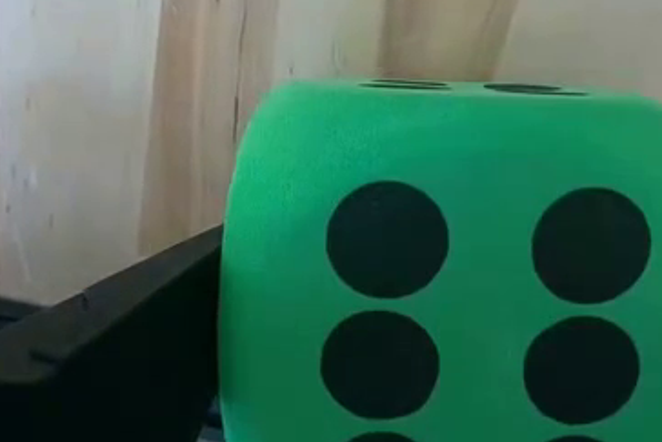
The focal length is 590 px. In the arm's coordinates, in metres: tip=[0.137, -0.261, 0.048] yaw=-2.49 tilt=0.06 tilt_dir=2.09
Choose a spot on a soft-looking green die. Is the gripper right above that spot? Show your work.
Soft-looking green die: pixel (473, 257)
Where the gripper would land: (470, 241)
Offset right in the image ≈ -0.002 m
Offset up in the image ≈ 0.014 m, after correcting for the viewing angle (in raw pixels, the point is below the landing spot)
Image right, in the arm's axes = (cos(yaw), sin(yaw)) = (cos(-2.49), sin(-2.49)) = (-0.795, -0.606)
Image up, in the arm's axes = (-sin(yaw), cos(yaw)) = (0.606, -0.795)
Move = offset right * image right + offset up * image up = -0.002 * (-0.795, -0.606) + 0.014 * (0.606, -0.795) = (0.010, -0.010) m
New position = tip + move = (0.137, -0.261) + (0.010, -0.010) = (0.147, -0.271) m
Length of the move = sqrt(0.010^2 + (-0.010)^2) = 0.014 m
Lined up (within 0.02 m)? 0.014 < 0.02, so yes
